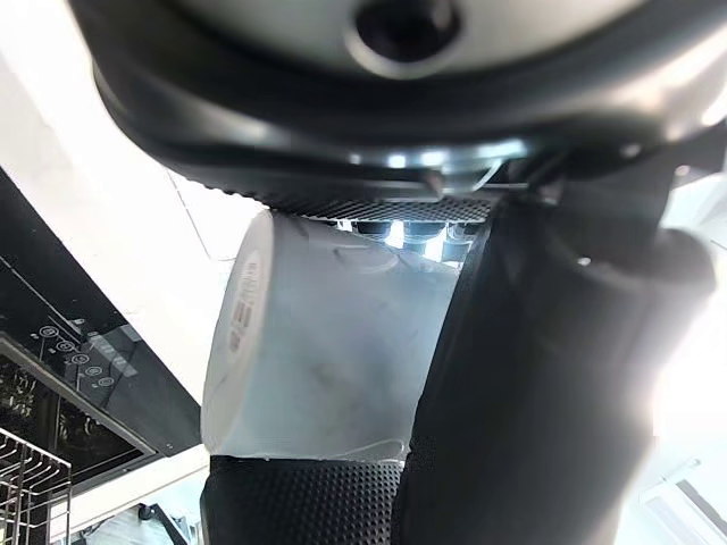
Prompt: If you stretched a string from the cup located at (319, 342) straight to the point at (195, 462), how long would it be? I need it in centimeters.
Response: 71.3 centimetres.

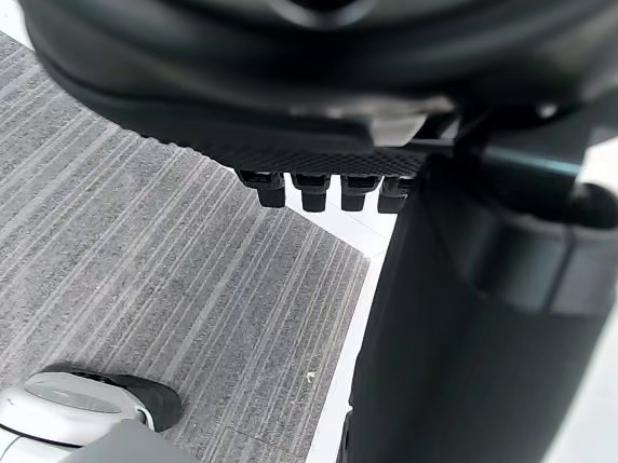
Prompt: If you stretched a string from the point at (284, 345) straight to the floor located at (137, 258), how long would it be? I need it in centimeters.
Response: 30.4 centimetres.

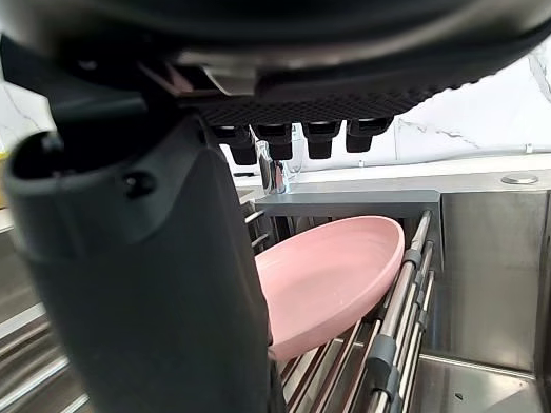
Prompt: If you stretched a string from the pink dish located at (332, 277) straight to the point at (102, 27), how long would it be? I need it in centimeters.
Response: 23.4 centimetres.

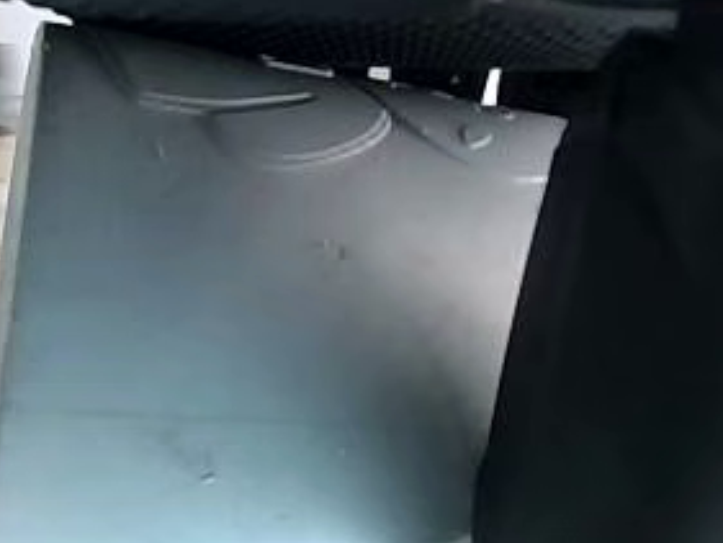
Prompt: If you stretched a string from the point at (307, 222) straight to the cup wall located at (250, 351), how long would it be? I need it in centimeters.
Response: 1.5 centimetres.

